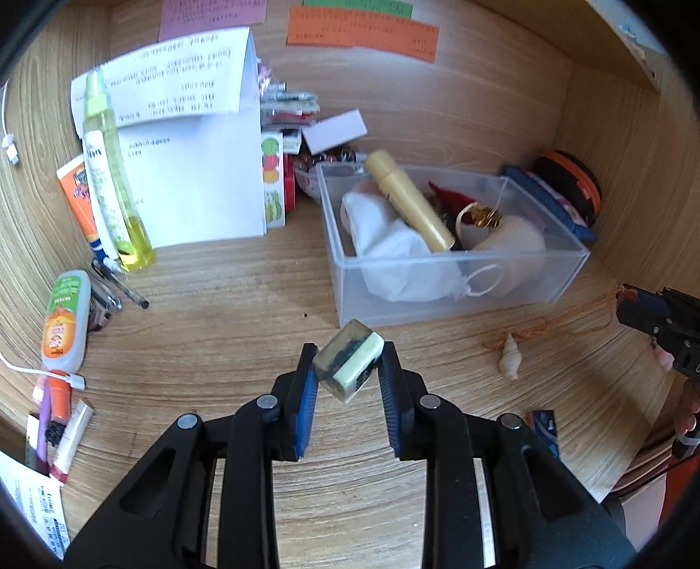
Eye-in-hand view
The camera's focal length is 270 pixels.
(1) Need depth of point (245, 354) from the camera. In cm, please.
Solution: Roughly 17.9 cm.
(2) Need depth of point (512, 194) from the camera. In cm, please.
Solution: Roughly 29.4 cm.
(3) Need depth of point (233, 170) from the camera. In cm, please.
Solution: Roughly 22.8 cm.
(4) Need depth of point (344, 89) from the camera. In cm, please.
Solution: Roughly 29.5 cm.
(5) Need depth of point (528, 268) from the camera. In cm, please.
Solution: Roughly 18.8 cm.
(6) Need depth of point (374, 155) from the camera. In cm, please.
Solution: Roughly 20.7 cm.
